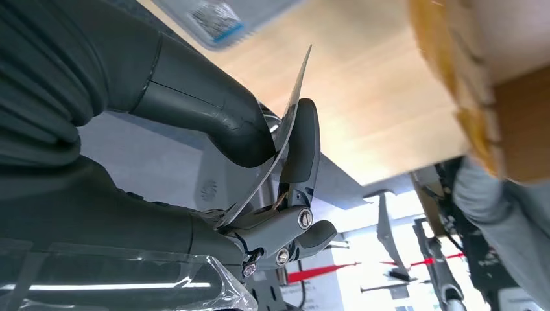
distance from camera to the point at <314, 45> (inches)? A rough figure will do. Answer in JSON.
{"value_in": 9}
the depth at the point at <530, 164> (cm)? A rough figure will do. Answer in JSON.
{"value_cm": 14}
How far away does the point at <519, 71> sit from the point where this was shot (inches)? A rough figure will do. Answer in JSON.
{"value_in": 6}
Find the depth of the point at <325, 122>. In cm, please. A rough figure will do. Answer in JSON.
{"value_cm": 33}
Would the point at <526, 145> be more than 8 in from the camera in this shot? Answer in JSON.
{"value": false}
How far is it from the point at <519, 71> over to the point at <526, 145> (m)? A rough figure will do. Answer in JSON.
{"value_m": 0.04}
